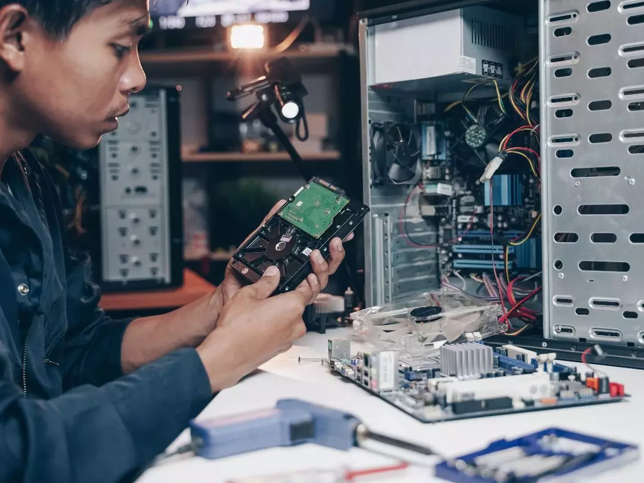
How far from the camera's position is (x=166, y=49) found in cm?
355

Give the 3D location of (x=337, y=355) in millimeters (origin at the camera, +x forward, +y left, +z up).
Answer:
(1021, -22, -165)

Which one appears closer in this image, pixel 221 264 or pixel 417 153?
pixel 417 153

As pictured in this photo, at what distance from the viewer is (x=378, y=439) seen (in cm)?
66

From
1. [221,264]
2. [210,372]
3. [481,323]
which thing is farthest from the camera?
[221,264]

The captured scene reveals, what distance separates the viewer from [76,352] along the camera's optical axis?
1174 millimetres

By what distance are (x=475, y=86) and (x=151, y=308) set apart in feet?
3.82

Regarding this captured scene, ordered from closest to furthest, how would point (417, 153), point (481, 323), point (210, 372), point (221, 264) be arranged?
point (210, 372)
point (481, 323)
point (417, 153)
point (221, 264)

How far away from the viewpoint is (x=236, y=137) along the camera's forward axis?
3561 millimetres

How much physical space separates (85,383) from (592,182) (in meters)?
0.86

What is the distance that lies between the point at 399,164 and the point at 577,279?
43cm

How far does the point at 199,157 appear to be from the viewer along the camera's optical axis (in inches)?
133

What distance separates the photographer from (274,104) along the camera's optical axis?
4.88 ft

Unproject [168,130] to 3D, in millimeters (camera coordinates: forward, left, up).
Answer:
(2098, 455, 328)

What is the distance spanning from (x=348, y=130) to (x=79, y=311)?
2.21m

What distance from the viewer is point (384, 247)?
4.36ft

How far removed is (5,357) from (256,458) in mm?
289

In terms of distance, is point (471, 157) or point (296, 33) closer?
point (471, 157)

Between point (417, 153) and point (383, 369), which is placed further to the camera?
point (417, 153)

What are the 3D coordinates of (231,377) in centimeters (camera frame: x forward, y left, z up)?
(87, 11, -17)

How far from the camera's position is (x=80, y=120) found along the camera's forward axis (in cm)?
94

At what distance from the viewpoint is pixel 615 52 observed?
101 centimetres

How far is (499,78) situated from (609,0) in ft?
0.90
